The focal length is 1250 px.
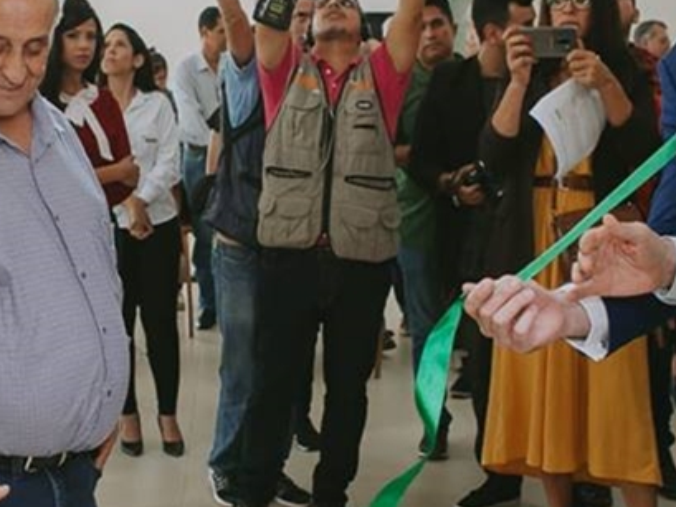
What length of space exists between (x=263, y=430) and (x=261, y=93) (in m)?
1.07

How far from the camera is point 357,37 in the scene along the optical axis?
407 cm

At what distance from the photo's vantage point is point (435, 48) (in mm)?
5899

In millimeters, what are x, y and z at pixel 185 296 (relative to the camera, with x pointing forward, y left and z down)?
(8238, 1004, 282)

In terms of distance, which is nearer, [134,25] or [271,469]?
[271,469]

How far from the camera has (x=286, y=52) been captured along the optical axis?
3.94 meters

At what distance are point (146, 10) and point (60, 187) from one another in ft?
38.3

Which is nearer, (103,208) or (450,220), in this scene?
(103,208)

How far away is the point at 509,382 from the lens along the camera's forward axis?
11.9 ft

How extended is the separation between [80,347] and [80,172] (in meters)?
0.32

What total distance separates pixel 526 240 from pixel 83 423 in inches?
81.1

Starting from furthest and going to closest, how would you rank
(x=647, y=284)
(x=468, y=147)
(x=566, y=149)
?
(x=468, y=147) > (x=566, y=149) > (x=647, y=284)

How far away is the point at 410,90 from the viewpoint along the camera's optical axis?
5.47 m

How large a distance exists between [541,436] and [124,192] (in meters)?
1.86

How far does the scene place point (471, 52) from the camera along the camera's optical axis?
5702 millimetres

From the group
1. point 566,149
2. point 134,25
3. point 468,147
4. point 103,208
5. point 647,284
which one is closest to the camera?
point 647,284

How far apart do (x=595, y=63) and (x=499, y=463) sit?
116cm

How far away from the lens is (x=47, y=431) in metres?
1.89

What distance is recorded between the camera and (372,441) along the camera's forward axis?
17.0ft

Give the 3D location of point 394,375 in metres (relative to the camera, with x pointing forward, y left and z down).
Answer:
(6.40, -0.28, 0.62)

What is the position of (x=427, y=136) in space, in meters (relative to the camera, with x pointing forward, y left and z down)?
(4.83, -0.34, -0.45)

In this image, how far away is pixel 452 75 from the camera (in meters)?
4.83

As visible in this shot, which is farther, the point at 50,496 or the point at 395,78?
the point at 395,78
